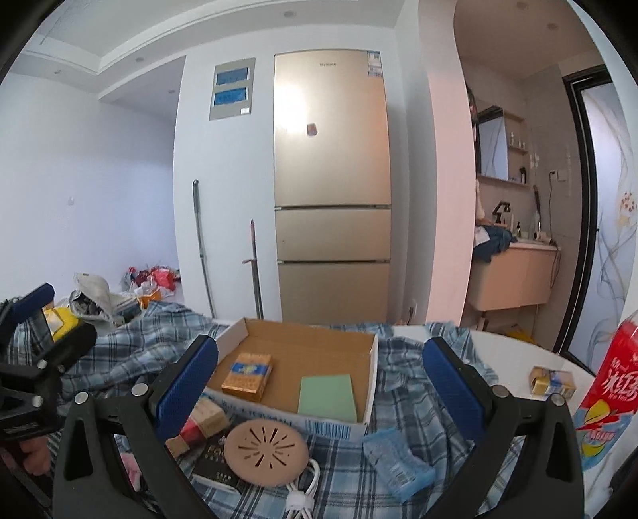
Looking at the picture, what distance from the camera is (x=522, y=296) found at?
3.845 feet

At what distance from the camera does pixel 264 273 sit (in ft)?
5.588

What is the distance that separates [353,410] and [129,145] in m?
3.508

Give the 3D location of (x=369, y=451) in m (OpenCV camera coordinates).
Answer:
(0.051, 0.183, 0.189)

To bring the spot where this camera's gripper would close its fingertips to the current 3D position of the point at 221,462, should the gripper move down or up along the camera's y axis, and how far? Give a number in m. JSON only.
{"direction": "down", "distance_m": 0.151}

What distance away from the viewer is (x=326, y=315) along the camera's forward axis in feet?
3.908

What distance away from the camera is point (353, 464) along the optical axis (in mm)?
189

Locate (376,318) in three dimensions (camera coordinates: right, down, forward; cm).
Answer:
(29.0, 25.7, 118.0)

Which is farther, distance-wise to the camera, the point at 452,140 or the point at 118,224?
the point at 118,224

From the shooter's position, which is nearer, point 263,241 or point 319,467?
point 319,467

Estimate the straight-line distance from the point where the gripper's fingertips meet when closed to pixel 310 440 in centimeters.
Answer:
18.5

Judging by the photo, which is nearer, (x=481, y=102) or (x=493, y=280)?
(x=493, y=280)

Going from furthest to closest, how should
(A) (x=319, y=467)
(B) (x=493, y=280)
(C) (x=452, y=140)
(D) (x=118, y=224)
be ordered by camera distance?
(D) (x=118, y=224), (B) (x=493, y=280), (C) (x=452, y=140), (A) (x=319, y=467)

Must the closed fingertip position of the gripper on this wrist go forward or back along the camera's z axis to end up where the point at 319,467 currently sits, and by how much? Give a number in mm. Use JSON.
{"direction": "forward", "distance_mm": 58}

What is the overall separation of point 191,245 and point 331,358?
1.667 metres

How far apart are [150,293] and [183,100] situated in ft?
6.512

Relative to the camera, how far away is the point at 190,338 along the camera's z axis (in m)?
0.428

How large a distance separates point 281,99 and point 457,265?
1.218 m

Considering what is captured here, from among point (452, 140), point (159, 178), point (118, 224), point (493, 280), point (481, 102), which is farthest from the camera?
point (159, 178)

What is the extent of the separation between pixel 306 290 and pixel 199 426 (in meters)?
0.975

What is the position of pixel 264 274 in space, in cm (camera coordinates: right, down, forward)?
(-37.9, 5.7, 170.5)

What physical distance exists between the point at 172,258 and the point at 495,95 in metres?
4.309

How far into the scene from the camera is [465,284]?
1188 mm

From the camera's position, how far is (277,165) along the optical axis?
1028mm

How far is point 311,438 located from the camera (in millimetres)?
228

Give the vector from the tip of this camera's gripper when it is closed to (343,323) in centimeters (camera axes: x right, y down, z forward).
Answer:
(12.3, 24.6, 106.7)

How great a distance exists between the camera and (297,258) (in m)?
1.132
